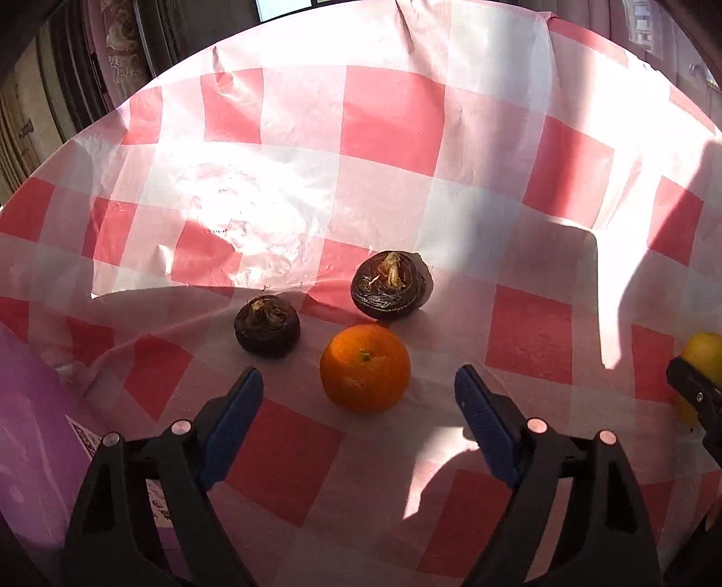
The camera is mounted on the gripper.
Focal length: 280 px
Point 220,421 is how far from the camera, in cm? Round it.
Roughly 7 cm.
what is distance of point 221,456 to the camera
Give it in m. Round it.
About 0.07 m.
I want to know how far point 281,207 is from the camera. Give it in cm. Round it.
16 cm, roughly.
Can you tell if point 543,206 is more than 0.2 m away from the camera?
No.
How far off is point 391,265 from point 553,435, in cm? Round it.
I'd say 11 cm.
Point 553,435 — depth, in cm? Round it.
6 cm from the camera.
